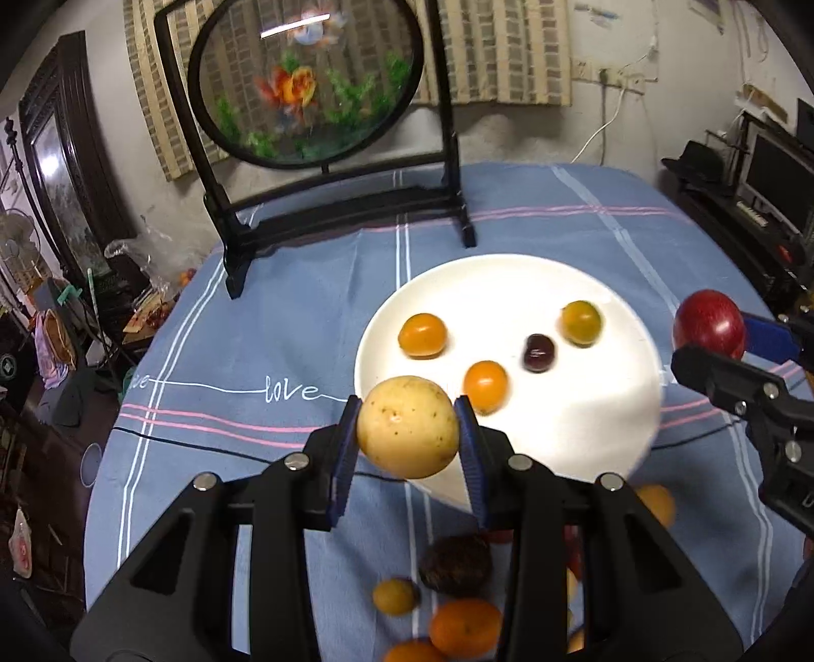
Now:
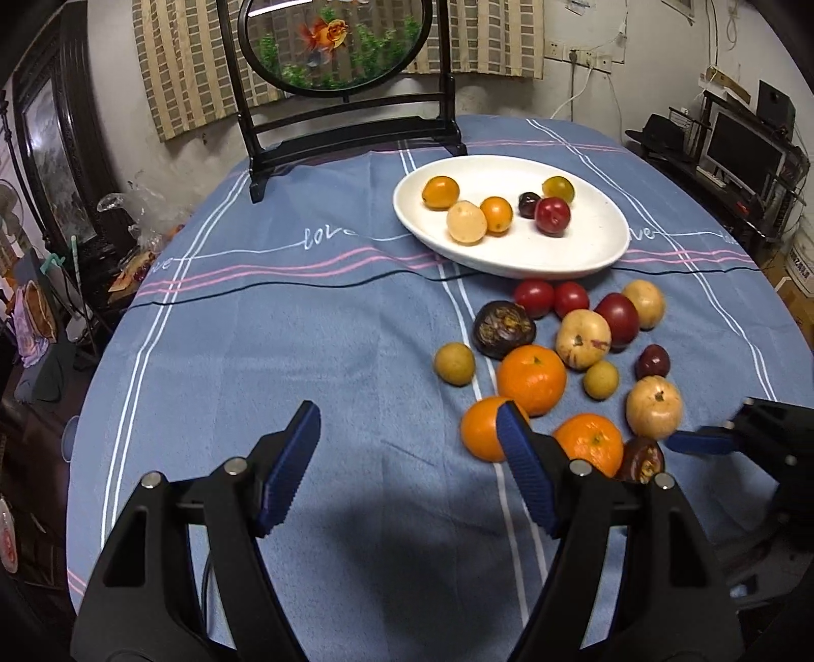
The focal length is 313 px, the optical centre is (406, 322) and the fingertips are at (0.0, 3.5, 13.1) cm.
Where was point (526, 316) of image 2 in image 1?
[484, 557]
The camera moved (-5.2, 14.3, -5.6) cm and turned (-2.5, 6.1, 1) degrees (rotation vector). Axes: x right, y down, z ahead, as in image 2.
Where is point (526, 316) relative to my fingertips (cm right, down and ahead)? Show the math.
In image 1: (484, 557)
Lens distortion: too large to triangulate
Depth ≈ 21.0 cm
Right of the camera ≈ 8.5 cm
Down from the camera ≈ -0.4 cm
Offset = (right, down, depth) - fingertips = (8.5, -0.4, 21.0) - (0.0, 3.5, 13.1) = (8.5, -3.9, 7.9) cm
Would the fingertips close on that exact spot? no
